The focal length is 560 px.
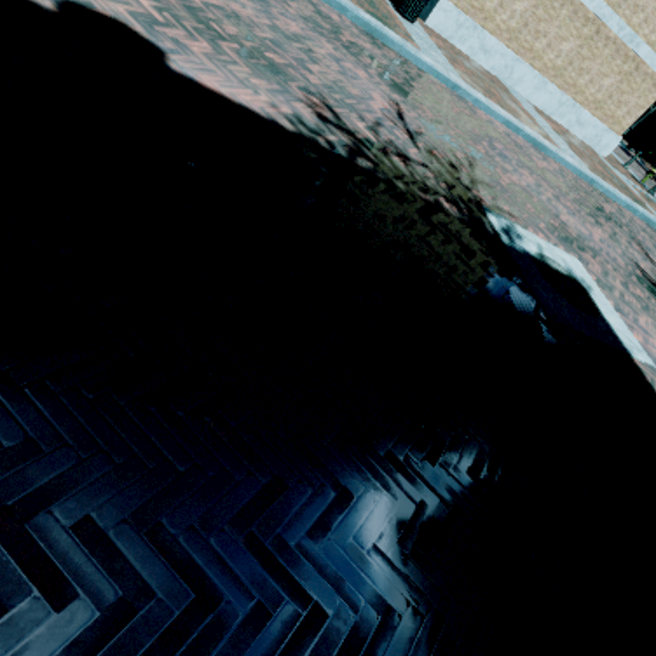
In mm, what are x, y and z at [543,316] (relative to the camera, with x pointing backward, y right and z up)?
(-5545, 2205, 128)

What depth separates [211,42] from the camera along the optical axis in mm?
5448

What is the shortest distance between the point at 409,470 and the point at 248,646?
1.25 meters

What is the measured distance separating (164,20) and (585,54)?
56.7 ft

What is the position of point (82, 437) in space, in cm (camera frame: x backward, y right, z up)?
(-208, -87, -38)

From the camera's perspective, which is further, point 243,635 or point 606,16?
point 606,16

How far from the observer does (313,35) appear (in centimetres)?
794

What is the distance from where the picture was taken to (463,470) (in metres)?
3.17

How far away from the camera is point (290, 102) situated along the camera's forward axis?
18.3 feet

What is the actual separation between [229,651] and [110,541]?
522 mm

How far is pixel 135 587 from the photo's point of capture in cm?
185

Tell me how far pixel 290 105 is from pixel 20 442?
4459 millimetres

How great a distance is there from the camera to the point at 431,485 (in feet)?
9.62

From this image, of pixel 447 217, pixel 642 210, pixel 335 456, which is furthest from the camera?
pixel 642 210

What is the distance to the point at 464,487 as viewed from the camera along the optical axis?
3.07m

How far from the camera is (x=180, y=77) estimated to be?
14.8 ft

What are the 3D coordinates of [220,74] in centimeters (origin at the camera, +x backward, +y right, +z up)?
(-504, -96, 232)

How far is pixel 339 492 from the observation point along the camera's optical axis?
8.40 ft

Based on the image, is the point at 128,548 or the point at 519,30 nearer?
the point at 128,548

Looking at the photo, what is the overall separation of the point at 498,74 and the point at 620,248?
996 cm

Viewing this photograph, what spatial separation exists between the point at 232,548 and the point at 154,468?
41cm

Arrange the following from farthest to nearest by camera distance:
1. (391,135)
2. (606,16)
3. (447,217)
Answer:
(606,16)
(391,135)
(447,217)

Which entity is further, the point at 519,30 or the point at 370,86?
the point at 519,30
